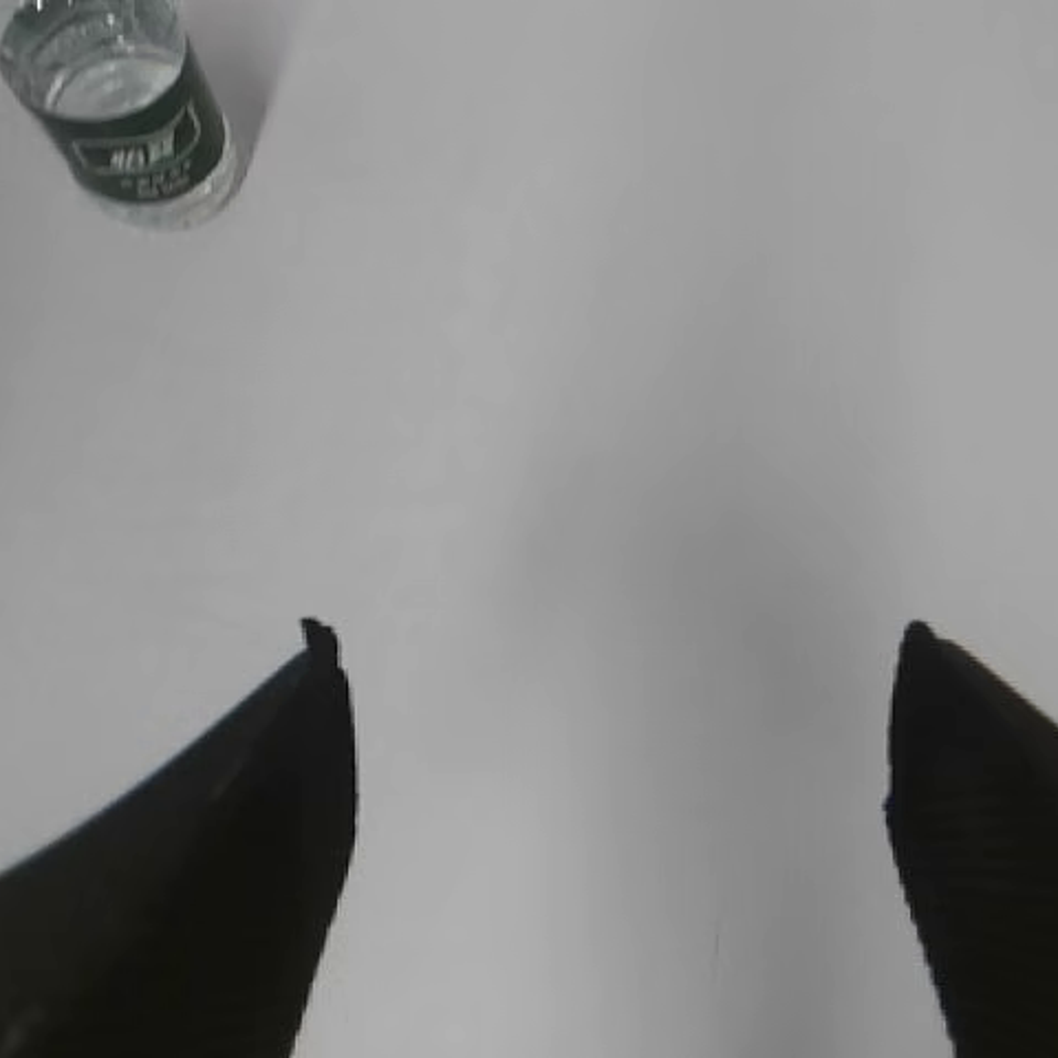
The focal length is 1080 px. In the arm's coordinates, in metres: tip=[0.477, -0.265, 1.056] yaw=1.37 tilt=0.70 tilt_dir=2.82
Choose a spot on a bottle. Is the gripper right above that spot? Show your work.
Bottle: at (131, 113)
Where the gripper would land: (536, 763)
Offset right in the picture: about -0.144 m
Offset up in the picture: about 0.222 m
Picture right, in the arm's axes = (cos(yaw), sin(yaw)) = (cos(1.37), sin(1.37)) = (0.199, 0.980)
Picture up, in the arm's axes = (-sin(yaw), cos(yaw)) = (-0.980, 0.199)
Move = offset right * picture right + offset up * picture up = -0.144 * (0.199, 0.980) + 0.222 * (-0.980, 0.199) = (-0.246, -0.097) m
New position = tip + move = (0.477, -0.265) + (-0.246, -0.097) = (0.231, -0.362) m
Distance to move = sqrt((-0.246)^2 + (-0.097)^2) = 0.264 m
Lined up (within 0.02 m)? 0.264 >= 0.02, so no
